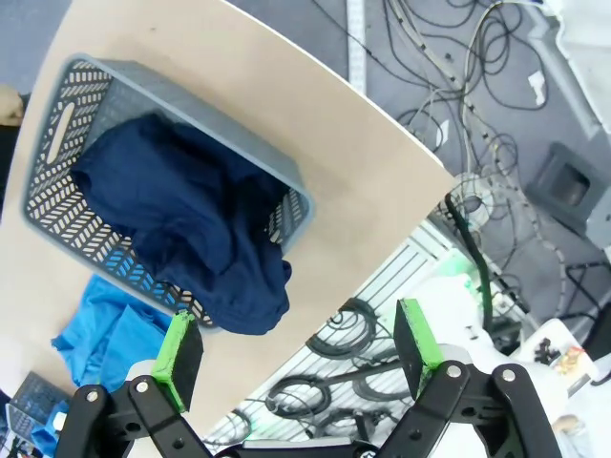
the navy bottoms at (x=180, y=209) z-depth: 37.3 cm
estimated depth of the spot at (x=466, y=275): 70.1 cm
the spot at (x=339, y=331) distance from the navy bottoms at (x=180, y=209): 52.2 cm
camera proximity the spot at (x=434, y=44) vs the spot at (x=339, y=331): the spot at (x=339, y=331)
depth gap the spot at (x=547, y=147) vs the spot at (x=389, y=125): 88.3 cm
